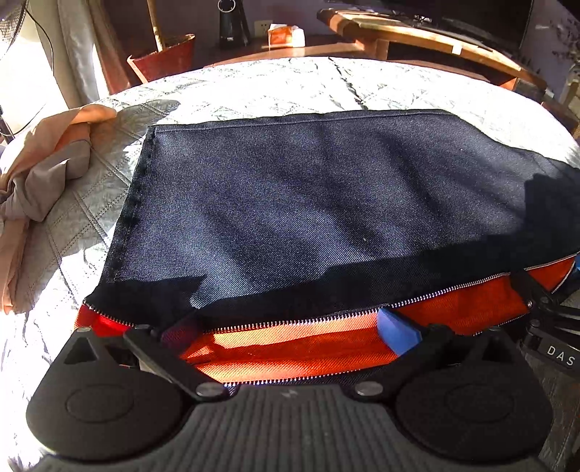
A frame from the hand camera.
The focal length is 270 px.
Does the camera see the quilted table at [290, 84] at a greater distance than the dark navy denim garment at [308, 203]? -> yes
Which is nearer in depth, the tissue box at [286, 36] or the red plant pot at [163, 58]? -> The red plant pot, by the look of it.
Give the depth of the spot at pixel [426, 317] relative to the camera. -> About 14.0 centimetres from the camera.
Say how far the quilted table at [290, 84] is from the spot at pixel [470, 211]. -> Somewhere around 27.1 centimetres.
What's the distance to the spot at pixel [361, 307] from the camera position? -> 14.6 centimetres.
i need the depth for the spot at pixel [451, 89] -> Roughly 33.5 centimetres from the viewpoint.
